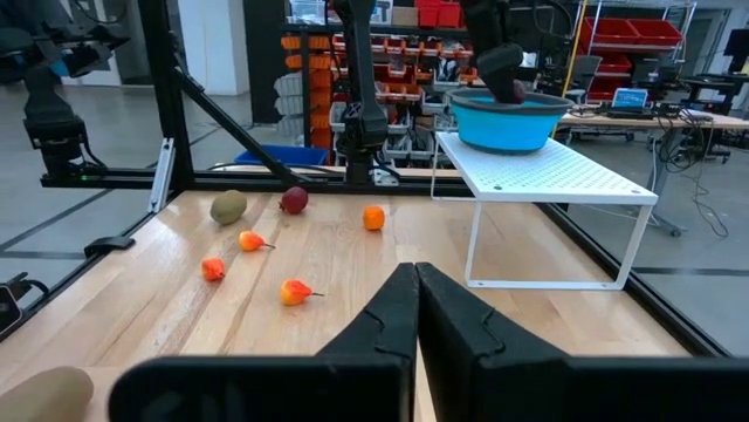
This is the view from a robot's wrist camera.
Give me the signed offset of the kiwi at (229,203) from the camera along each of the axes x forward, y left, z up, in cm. (63.5, 24.6, 1.7)
